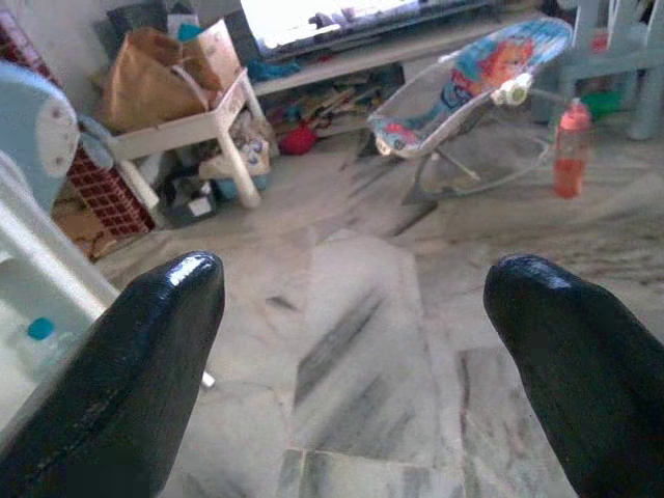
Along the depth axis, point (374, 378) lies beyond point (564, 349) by 88 cm.
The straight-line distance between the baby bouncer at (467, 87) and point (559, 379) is 156 cm.
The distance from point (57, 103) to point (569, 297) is 89 cm.
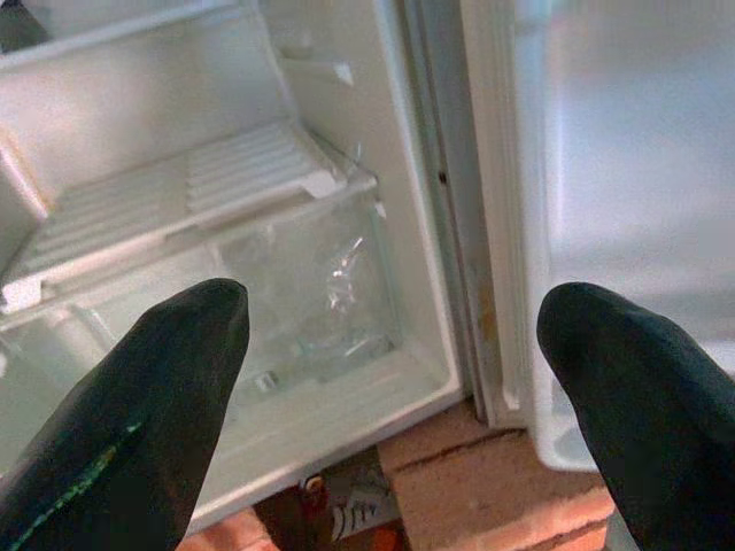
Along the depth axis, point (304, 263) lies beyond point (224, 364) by 40 cm.
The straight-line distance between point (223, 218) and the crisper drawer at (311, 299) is 14 cm.
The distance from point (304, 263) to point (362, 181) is 11 cm.
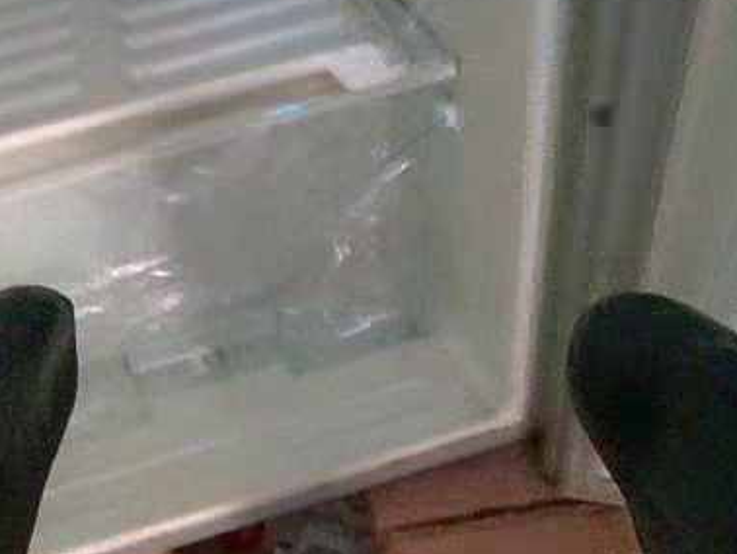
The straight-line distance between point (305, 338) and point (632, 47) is 32 cm.
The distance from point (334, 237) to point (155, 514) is 22 cm.
